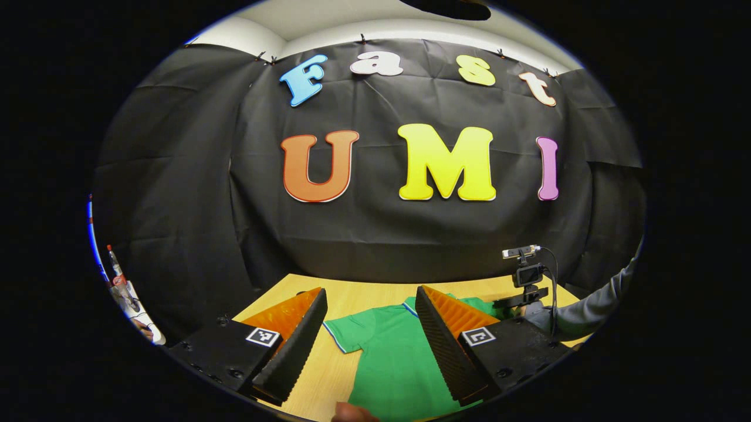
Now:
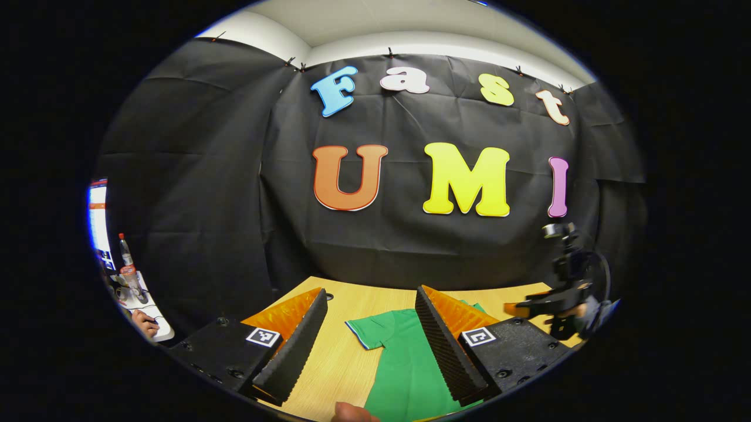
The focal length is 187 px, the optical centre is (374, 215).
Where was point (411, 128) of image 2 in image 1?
[383, 111]
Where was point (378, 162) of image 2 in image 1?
[348, 148]
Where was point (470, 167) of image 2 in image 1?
[450, 148]
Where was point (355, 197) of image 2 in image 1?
[327, 187]
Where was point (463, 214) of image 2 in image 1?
[444, 199]
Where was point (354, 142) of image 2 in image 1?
[323, 130]
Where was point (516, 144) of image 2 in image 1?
[499, 124]
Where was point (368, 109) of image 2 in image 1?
[338, 95]
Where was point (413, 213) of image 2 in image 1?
[389, 200]
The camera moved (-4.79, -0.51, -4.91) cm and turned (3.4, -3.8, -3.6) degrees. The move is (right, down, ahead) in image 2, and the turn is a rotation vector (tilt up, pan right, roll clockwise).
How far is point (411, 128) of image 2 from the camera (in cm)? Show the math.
Same point in image 1: (383, 111)
Lens distortion: too large to triangulate
Estimated depth: about 67.0 cm
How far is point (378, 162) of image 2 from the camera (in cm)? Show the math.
Same point in image 1: (348, 148)
Lens distortion: too large to triangulate
Estimated depth: about 69.1 cm
